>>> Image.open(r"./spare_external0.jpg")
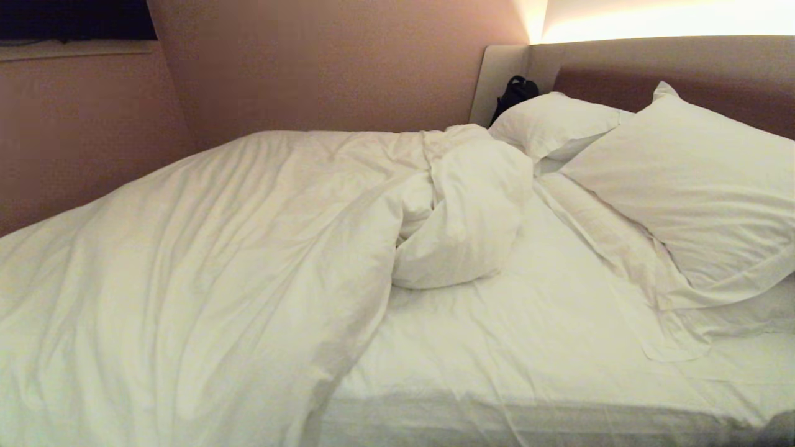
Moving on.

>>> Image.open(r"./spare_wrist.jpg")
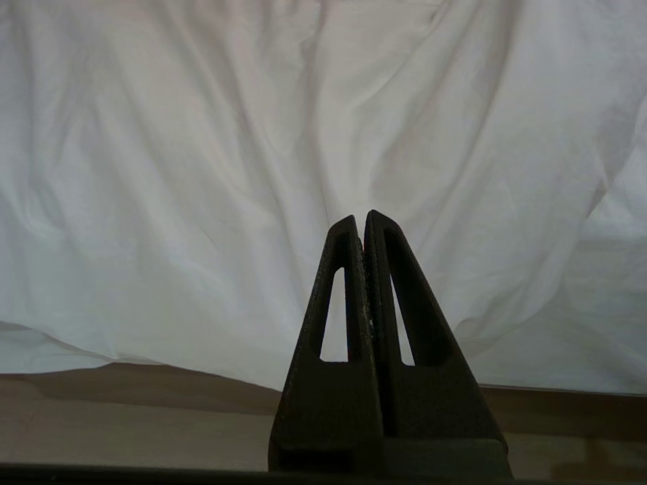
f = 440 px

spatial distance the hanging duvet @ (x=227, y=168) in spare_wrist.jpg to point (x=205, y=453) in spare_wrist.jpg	72.7 centimeters
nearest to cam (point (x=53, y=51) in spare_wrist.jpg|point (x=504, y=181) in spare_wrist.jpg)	point (x=504, y=181) in spare_wrist.jpg
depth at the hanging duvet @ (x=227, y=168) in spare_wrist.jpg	35.0 centimeters
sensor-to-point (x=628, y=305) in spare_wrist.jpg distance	40.7 centimeters
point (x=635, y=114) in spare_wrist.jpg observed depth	32.6 centimeters
